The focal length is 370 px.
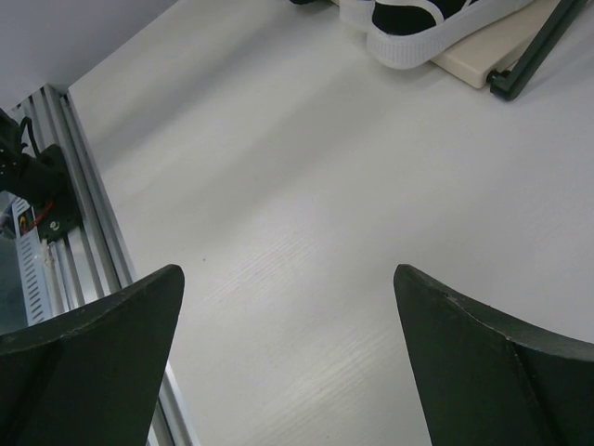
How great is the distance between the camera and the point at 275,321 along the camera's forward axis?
37.6cm

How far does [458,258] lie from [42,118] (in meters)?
0.771

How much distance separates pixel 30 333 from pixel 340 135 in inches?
15.85

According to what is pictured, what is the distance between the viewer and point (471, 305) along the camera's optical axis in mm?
101

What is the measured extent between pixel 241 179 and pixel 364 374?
0.896 ft

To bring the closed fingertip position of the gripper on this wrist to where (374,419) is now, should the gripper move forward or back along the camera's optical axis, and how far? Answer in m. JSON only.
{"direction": "forward", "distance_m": 0.161}

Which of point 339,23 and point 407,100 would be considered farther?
point 339,23

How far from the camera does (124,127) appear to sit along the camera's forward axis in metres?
0.597

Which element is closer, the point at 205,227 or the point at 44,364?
the point at 44,364

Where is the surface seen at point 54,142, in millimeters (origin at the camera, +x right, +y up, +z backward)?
(-434, 149, -643)

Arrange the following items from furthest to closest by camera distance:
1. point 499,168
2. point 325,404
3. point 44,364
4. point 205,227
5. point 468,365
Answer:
point 205,227 > point 499,168 > point 325,404 > point 468,365 > point 44,364

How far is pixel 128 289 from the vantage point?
0.113 m

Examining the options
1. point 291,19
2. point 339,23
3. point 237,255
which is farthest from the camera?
point 291,19

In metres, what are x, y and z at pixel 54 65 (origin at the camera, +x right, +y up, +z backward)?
(-0.490, 0.324, -0.725)

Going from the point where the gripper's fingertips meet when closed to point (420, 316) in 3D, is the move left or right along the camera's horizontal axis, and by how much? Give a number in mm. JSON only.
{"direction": "right", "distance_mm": 45}

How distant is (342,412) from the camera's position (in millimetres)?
320

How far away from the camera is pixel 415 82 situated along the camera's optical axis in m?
0.438

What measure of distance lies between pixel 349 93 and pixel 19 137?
475mm

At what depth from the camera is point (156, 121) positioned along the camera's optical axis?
22.66 inches

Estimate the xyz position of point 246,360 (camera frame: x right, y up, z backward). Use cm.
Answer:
(-5.1, -13.7, -36.8)

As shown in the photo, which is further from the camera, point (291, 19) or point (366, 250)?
point (291, 19)

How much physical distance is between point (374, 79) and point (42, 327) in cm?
46.0

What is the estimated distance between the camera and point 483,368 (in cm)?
8.1

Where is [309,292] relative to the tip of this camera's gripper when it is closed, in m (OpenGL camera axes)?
(0.017, -0.048, -0.227)

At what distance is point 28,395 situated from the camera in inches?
2.48

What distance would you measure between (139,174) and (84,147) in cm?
16.7

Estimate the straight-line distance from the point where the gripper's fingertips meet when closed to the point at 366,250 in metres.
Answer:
0.237
